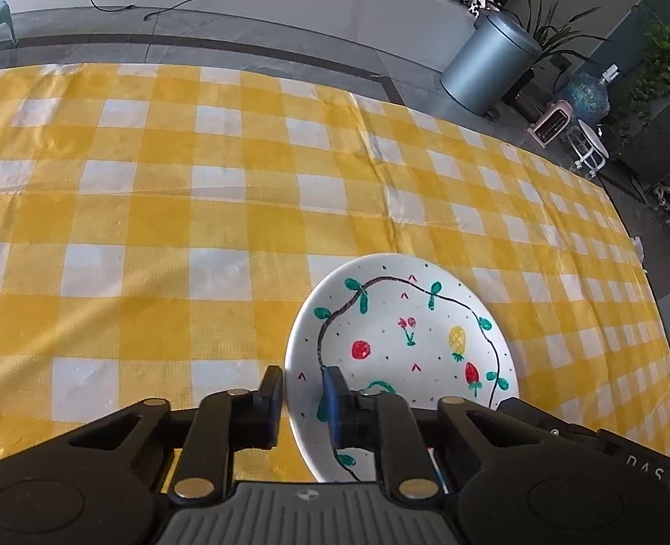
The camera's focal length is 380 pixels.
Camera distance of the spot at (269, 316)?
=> about 186 mm
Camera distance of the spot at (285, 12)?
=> about 1100 mm
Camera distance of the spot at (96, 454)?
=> about 59 mm
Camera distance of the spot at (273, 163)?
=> about 235 mm
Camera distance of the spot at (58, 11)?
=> about 776 mm
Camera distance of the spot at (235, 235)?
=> about 200 mm
